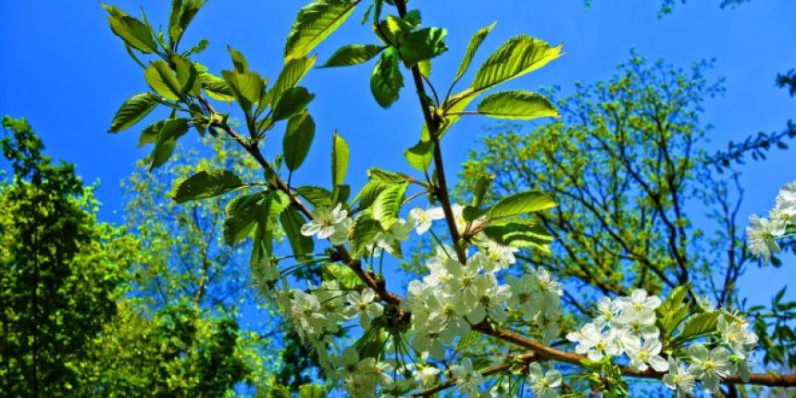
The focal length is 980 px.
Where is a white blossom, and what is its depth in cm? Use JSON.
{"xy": [329, 224], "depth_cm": 55.8}
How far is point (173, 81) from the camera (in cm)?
55.0
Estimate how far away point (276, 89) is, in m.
0.546
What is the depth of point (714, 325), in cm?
59.2
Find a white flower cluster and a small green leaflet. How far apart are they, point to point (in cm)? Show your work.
White flower cluster: pixel (624, 331), depth ≈ 58.0 cm
Small green leaflet: pixel (514, 61), depth ≈ 51.5 cm
Offset across the image ≈ 16.7 cm
Depth offset = 58.0 − 51.5 = 6.5 cm
Total distance = √(offset across the image² + depth offset²) = √(16.7² + 6.5²) = 17.9 cm
